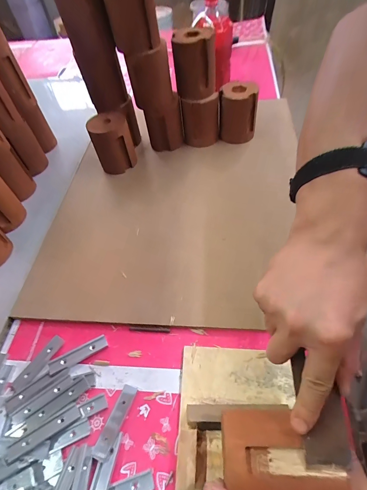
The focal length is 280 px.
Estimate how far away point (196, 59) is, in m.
0.522
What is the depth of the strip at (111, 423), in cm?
33.7
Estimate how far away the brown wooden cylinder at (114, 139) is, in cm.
58.9
